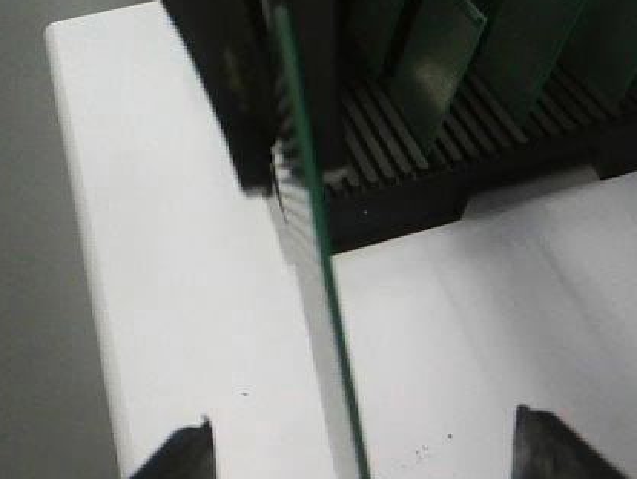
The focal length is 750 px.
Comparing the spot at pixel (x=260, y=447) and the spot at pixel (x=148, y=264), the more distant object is the spot at pixel (x=148, y=264).
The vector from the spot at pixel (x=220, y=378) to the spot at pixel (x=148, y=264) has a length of 8.1 cm.
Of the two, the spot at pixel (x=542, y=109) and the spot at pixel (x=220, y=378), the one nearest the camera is the spot at pixel (x=220, y=378).
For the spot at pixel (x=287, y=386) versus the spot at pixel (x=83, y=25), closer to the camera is the spot at pixel (x=287, y=386).
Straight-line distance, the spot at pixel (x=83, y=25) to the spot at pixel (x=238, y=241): 23.0 cm.
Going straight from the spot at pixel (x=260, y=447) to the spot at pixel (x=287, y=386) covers 3.2 cm.
